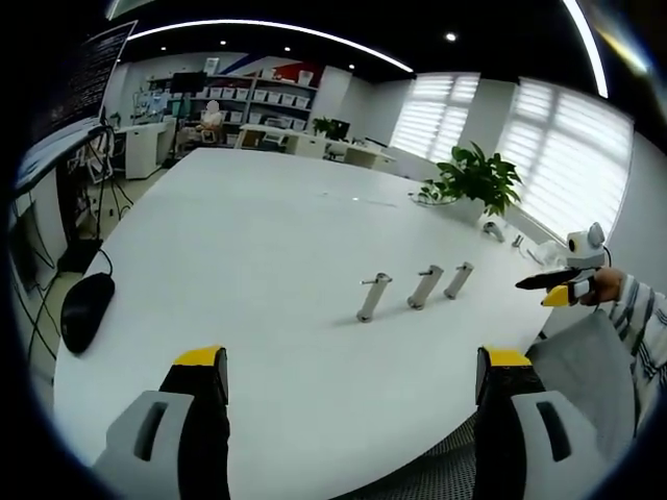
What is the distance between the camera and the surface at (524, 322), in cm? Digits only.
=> 34.1
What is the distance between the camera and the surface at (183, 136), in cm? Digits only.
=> 269.2
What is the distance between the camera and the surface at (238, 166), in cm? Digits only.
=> 64.4
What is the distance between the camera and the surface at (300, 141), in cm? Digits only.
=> 265.8
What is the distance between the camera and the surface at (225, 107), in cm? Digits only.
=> 352.7
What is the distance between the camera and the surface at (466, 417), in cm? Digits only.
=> 16.0
